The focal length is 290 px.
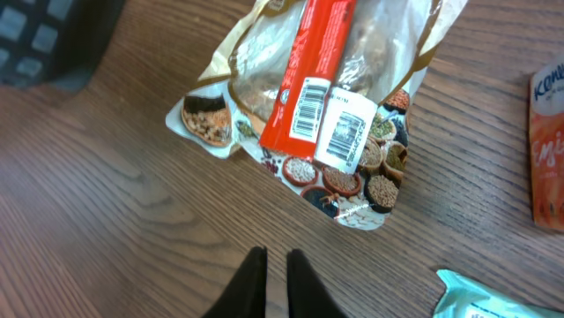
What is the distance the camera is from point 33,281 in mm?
283

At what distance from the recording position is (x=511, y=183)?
14.2cm

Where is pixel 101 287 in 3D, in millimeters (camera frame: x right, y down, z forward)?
(-154, 112, 245)

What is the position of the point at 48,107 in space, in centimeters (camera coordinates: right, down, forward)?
(-25.9, -5.7, 31.6)

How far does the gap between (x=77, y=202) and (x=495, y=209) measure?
33.2 centimetres

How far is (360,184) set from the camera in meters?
0.149

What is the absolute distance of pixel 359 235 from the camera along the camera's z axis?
0.167 meters

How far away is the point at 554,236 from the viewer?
133 millimetres

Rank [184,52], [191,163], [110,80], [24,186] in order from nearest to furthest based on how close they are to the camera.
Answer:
[191,163] < [184,52] < [110,80] < [24,186]

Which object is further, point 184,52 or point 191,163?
point 184,52

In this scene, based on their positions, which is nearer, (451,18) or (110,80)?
(451,18)

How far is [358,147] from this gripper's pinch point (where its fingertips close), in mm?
76

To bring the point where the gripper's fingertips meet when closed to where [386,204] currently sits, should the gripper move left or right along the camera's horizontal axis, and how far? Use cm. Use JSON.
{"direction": "right", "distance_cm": 5.5}

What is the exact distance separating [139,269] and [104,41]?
223mm

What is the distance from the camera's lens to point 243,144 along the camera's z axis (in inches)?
6.75

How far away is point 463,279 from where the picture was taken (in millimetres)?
144

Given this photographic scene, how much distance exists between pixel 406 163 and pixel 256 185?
0.317 ft

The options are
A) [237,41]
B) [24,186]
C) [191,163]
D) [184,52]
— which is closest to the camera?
[237,41]

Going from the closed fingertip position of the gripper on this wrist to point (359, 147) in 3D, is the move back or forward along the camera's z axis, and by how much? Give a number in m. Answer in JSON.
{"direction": "forward", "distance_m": 0.051}

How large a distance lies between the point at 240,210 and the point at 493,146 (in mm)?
155

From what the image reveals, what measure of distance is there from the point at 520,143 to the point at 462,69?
0.160 ft

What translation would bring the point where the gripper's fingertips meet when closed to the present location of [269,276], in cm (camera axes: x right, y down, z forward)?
(-0.6, 4.2, 9.1)

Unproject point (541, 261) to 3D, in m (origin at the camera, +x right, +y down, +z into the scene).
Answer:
(0.123, 0.049, 0.133)

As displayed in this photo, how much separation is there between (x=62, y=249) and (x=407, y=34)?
13.44 inches

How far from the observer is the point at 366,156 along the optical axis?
0.145 m

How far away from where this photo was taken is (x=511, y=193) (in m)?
0.141

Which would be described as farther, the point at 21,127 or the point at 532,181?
the point at 21,127
